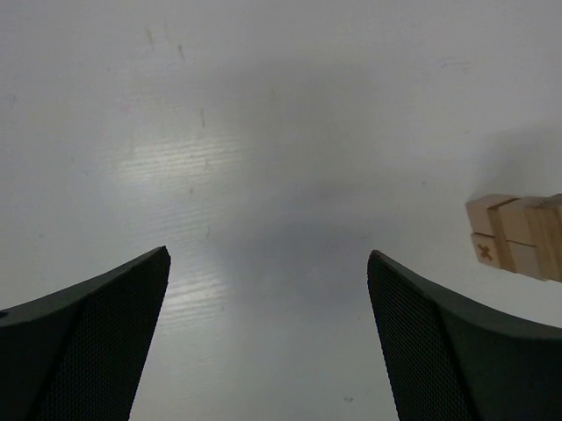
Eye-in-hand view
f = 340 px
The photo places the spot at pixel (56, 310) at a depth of 80 mm.
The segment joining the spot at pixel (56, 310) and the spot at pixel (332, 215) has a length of 260 mm.
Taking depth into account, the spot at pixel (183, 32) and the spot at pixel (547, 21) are 339 mm apart.
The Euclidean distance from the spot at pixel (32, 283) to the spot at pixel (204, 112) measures 213 mm.
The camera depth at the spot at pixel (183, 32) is 293 mm.
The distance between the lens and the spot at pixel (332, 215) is 319 mm.
